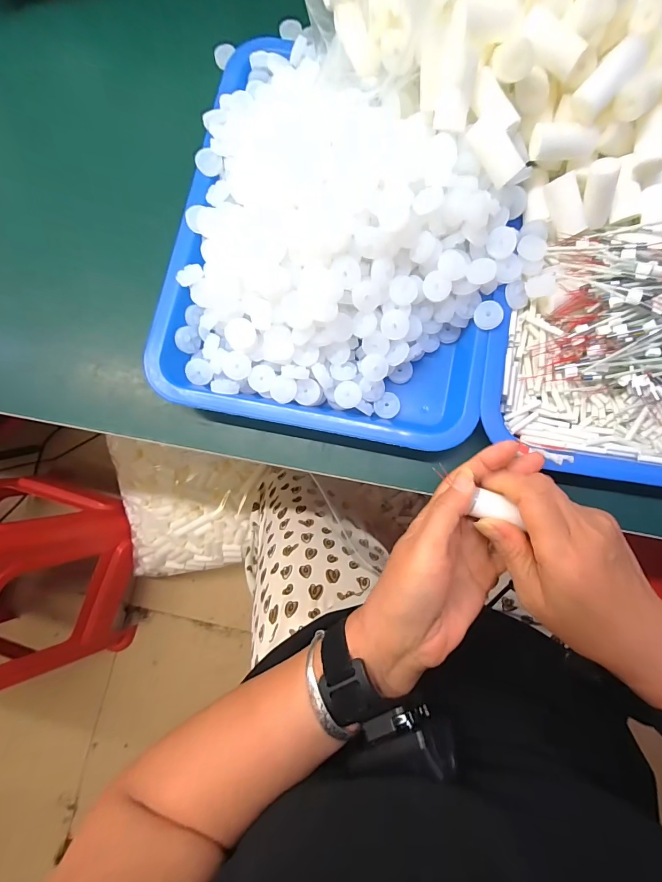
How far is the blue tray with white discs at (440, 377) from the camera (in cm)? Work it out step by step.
Opposite edges: (288, 41), (288, 432)
Actual span: about 30.3 cm
Apparent span = 432 - 41 = 391 px
Focal length: about 380 px
Depth = focal length * actual span / apparent span = 380 * 30.3 / 391 = 29.4 cm
